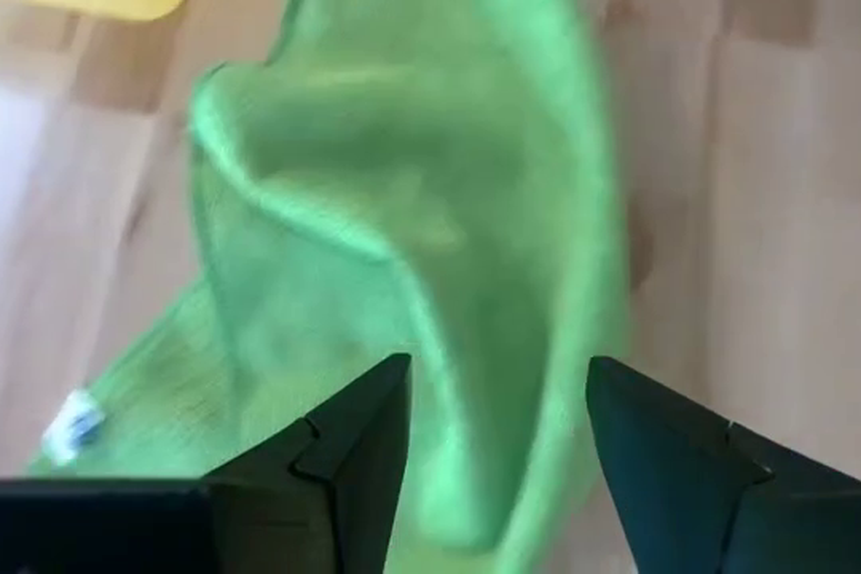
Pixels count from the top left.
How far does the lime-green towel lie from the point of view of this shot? It's roughly 18.3 cm from the lens.
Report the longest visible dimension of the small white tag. 2.7 cm, roughly.
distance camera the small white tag It's roughly 18.8 cm from the lens.
